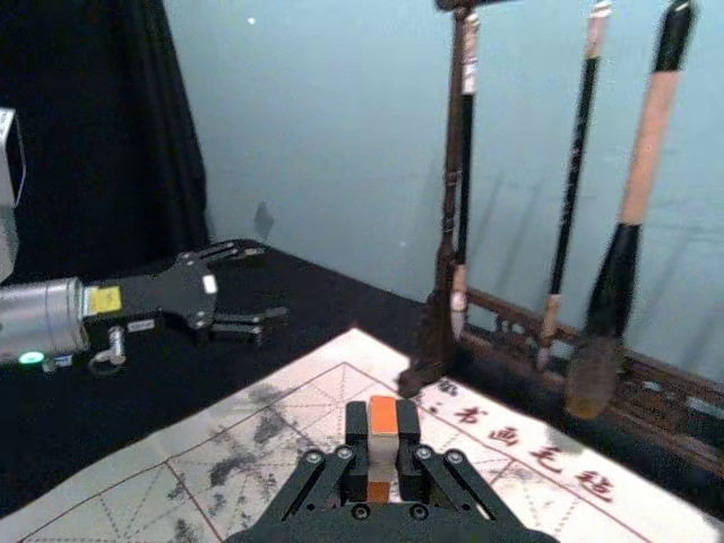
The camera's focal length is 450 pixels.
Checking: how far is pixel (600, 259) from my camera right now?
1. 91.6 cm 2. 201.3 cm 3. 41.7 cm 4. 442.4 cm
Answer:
3
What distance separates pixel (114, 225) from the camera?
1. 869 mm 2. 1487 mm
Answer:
1
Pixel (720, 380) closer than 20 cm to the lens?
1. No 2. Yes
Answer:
1
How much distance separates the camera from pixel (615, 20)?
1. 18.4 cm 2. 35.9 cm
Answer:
2
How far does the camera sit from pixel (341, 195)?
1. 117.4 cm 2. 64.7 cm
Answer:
2
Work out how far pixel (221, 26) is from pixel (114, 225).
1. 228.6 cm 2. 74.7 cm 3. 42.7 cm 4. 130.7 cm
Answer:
3
